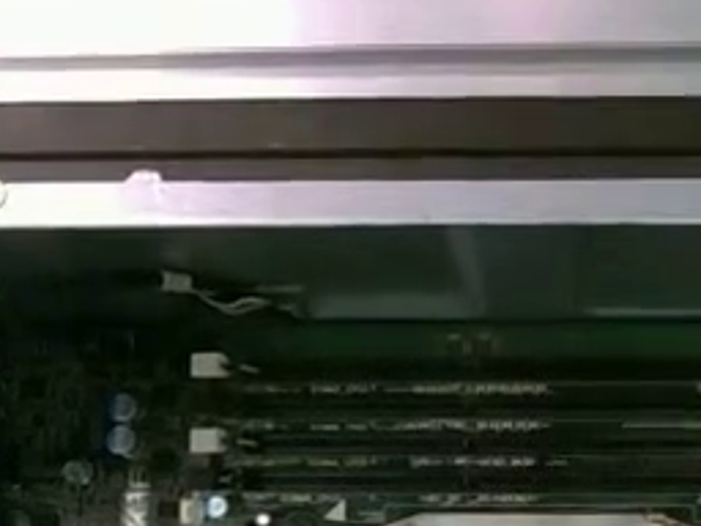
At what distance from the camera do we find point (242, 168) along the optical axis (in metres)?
0.16

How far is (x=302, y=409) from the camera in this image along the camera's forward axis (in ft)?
0.99

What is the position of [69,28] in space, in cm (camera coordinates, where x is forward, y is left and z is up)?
(36.2, 8.5, 7.1)

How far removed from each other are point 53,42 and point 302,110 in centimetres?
22.1

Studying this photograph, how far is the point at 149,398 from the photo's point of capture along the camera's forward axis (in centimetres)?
31.3

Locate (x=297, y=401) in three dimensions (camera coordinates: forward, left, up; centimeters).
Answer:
(30.4, 1.4, -3.8)

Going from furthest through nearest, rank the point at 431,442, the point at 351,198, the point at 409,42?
the point at 409,42
the point at 431,442
the point at 351,198

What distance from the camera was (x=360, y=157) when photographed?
0.16 meters

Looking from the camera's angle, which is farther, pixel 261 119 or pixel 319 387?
pixel 319 387

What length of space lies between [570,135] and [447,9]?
0.651 ft

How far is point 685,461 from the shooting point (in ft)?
0.93

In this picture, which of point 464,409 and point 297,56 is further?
point 297,56

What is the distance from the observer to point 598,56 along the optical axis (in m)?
0.33

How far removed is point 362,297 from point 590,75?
4.10 inches

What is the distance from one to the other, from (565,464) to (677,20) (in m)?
0.14

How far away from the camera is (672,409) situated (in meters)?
0.29

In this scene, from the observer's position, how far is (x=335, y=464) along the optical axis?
30.0 centimetres

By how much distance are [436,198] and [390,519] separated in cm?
15.9

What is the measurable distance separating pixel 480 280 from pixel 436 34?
0.363 ft

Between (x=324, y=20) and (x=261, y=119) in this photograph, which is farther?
(x=324, y=20)

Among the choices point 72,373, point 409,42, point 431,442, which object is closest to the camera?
point 431,442

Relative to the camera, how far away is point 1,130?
0.556 ft

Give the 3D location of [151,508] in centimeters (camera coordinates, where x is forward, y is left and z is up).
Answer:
(30.7, 5.5, -6.8)
